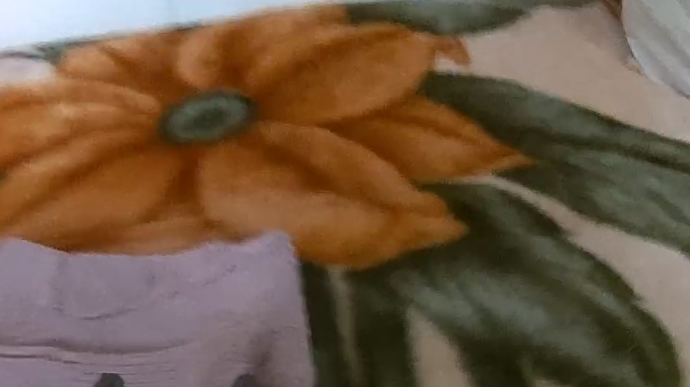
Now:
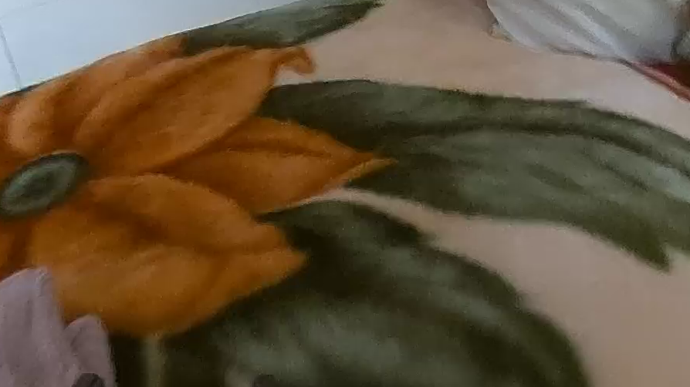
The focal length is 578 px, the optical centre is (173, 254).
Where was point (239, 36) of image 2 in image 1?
[401, 16]
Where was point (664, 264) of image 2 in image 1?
out of view
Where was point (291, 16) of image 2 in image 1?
[450, 8]
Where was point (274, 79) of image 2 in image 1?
[433, 64]
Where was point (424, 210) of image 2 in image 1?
[564, 209]
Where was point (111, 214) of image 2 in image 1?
[280, 157]
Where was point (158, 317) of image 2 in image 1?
[339, 253]
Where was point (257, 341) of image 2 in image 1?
[431, 288]
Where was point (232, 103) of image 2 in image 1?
[393, 78]
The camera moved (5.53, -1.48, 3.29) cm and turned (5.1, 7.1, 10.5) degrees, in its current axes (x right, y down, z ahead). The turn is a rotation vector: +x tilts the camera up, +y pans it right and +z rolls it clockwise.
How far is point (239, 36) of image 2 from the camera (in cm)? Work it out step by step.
Match in image 1: (401, 16)
Lens distortion: too large to triangulate
Depth by eye ~ 51.6 cm
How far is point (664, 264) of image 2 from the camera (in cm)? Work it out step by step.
Match in image 1: out of view, so can't triangulate
Depth by eye ~ 18.1 cm
